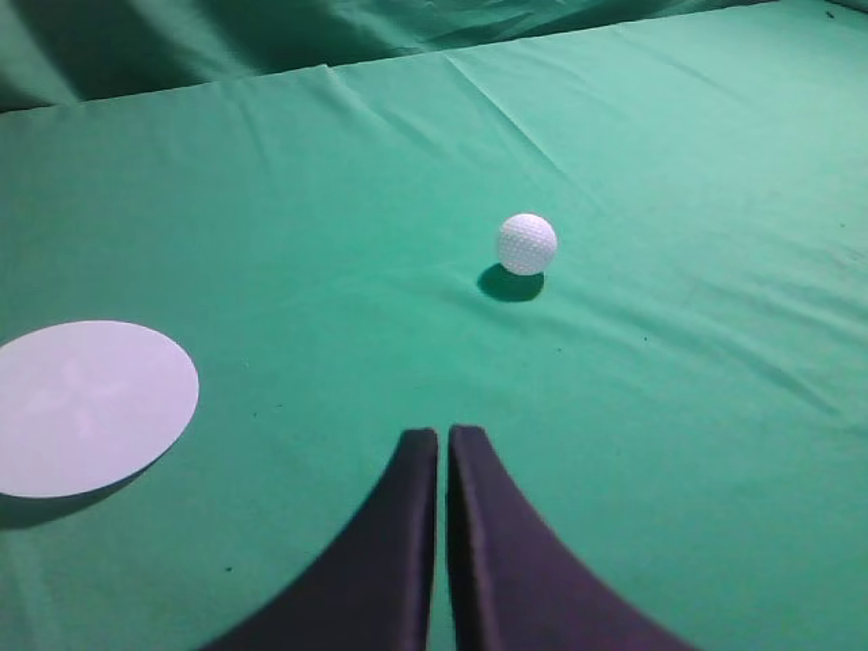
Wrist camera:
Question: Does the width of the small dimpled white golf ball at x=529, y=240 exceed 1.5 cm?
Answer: yes

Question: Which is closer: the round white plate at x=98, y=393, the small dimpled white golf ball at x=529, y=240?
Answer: round white plate

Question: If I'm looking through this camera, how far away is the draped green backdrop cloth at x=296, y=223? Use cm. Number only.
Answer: 49.2

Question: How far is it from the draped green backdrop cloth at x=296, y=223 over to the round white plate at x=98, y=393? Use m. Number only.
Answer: 0.188

